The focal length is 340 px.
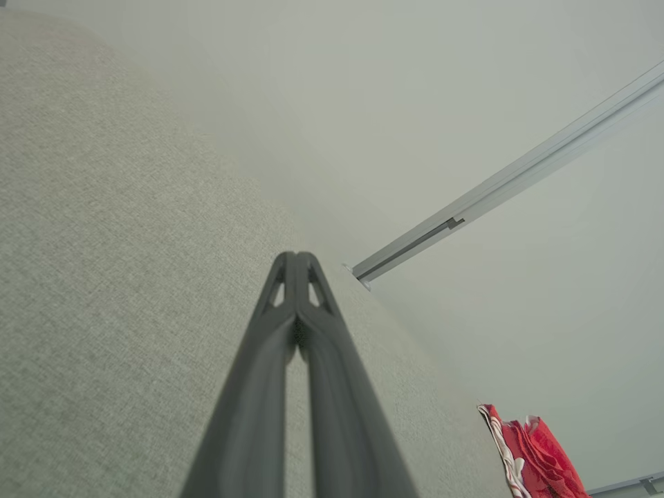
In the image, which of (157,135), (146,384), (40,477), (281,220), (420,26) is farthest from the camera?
(420,26)

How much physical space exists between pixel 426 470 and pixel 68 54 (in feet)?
1.657

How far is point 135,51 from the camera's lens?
624mm

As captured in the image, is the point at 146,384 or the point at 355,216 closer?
the point at 146,384

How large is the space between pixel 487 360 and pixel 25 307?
3.113 ft

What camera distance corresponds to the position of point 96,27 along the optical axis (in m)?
0.609

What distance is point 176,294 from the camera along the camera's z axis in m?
0.217

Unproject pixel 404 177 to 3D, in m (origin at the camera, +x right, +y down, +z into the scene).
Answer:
(0.145, -0.144, 0.682)

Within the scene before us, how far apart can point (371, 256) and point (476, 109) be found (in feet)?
1.158

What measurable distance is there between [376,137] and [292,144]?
16.6 cm

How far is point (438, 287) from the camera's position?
80.4 centimetres

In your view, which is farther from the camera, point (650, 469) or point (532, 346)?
point (650, 469)

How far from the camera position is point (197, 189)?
29.9 cm

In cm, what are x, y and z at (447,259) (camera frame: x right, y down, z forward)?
(25.5, 2.3, 76.8)

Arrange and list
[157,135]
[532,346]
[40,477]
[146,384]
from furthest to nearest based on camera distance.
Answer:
1. [532,346]
2. [157,135]
3. [146,384]
4. [40,477]

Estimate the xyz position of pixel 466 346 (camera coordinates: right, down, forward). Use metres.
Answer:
(0.336, 0.244, 0.874)

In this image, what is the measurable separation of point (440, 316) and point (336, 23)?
667mm

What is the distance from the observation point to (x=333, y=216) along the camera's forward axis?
73.9cm

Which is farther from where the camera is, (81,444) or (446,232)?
(446,232)

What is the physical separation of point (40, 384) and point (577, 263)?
88.1cm

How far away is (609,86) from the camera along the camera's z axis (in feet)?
1.887

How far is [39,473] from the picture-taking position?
0.124 metres

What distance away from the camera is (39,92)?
221 millimetres
